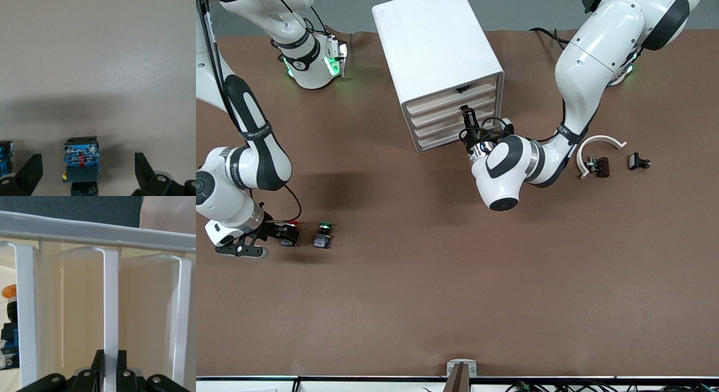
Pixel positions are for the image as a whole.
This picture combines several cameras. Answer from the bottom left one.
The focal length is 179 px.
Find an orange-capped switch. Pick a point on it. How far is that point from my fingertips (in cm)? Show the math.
Where the fingertips would meet: pixel (111, 367), depth: about 16.4 cm
Orange-capped switch: pixel (8, 292), depth: about 16.9 cm
Forward = object depth - fingertip depth = 16.9 - 16.4 = 0.5 cm
Right of the fingertips: about -9.9 cm
Down from the fingertips: about -6.9 cm
Total distance = sqrt(forward^2 + right^2 + down^2) = sqrt(0.5^2 + (-9.9)^2 + (-6.9)^2) = 12.1 cm
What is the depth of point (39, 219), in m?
0.122
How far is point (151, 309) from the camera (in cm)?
25.1
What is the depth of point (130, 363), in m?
0.265
